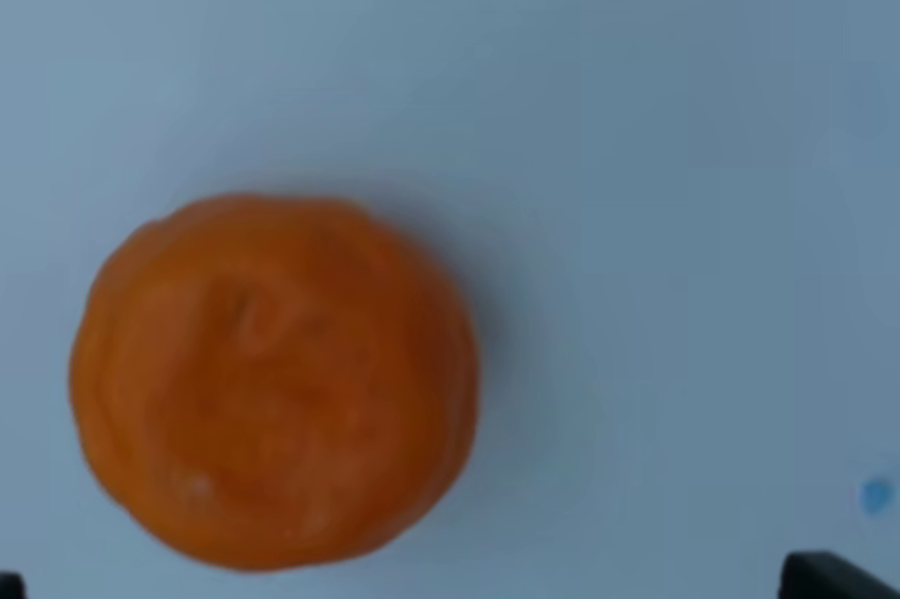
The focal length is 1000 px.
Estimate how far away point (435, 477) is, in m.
0.173
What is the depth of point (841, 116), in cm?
19.7
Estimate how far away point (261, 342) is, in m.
0.164
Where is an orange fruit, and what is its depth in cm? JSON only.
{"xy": [274, 370], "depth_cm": 16.5}
